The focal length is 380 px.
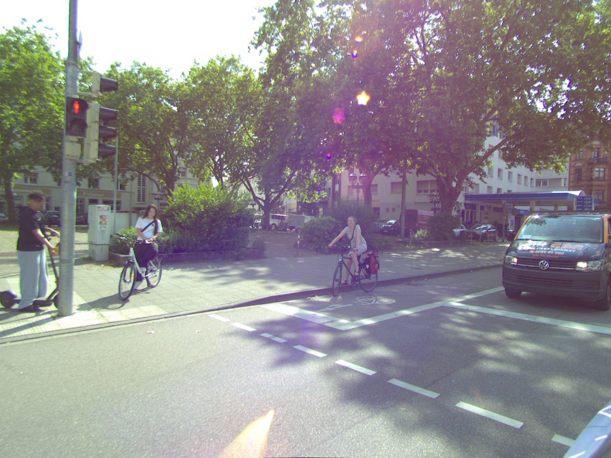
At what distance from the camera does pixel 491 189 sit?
53655 millimetres

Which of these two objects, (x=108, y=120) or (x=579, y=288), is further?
(x=579, y=288)

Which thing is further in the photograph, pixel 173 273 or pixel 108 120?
pixel 173 273

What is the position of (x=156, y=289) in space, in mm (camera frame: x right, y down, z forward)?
(-3038, 1179, 7732)

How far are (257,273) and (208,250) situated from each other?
2718 mm

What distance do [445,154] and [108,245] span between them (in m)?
16.3

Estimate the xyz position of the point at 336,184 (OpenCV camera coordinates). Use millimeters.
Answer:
(5024, -6971, 62186)

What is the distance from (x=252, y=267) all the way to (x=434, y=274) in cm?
557

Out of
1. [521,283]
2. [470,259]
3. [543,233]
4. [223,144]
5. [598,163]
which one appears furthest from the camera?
[598,163]

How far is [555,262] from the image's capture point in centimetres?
742

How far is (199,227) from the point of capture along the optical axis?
11984 mm

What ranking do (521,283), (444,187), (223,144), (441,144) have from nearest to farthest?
(521,283) → (441,144) → (444,187) → (223,144)

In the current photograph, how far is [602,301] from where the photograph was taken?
24.0 feet

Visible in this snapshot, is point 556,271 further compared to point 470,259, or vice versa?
point 470,259

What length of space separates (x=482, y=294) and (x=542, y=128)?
21.8 m

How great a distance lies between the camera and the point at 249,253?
1302 cm

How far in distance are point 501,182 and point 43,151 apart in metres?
55.4

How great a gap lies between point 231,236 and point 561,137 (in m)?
20.9

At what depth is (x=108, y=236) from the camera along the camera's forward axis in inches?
464

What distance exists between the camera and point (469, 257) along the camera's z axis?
672 inches

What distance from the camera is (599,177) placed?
61.2 m

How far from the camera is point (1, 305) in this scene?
6.13 m

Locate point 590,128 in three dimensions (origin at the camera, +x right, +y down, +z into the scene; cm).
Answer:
(1777, -605, 2355)
